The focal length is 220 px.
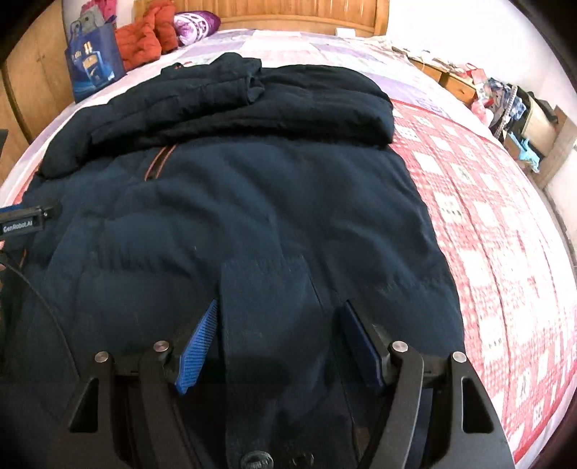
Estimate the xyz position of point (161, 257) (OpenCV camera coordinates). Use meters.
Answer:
(-0.083, 0.009, 0.136)

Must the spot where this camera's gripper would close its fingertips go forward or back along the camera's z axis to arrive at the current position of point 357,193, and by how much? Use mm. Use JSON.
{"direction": "forward", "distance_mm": 30}

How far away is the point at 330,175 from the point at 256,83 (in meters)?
0.164

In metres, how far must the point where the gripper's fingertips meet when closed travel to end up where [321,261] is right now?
0.035

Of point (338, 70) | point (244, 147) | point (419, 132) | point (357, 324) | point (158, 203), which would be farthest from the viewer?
point (419, 132)

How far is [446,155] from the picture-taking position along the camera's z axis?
266 millimetres

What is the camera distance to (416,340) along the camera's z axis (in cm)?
10.5

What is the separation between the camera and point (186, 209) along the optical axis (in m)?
0.154

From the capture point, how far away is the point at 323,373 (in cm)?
10.0

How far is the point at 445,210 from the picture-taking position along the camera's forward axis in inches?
7.84

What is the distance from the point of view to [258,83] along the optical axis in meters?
0.222

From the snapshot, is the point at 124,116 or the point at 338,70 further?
the point at 338,70

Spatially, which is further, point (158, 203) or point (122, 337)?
point (158, 203)

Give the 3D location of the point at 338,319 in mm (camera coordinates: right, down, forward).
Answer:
(30, 41, 115)

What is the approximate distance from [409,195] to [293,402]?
0.172m

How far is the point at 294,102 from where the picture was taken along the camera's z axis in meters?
0.191

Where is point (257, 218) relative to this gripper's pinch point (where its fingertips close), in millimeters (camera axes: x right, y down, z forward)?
(-18, -54, 19)

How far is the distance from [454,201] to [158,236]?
1.015 ft

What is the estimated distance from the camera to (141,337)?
10.7 cm

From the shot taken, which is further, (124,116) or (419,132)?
(419,132)

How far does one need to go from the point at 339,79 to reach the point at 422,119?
233 mm

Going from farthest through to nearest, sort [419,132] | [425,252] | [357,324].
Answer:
[419,132] > [425,252] > [357,324]

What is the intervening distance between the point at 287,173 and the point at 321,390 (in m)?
0.150

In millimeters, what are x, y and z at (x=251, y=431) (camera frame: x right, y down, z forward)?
(-15, 92, 79)

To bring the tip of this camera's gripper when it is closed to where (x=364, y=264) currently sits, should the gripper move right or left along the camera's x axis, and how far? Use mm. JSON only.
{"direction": "right", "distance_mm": 50}

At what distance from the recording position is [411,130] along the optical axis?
290 millimetres

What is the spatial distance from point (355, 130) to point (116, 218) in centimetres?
23.8
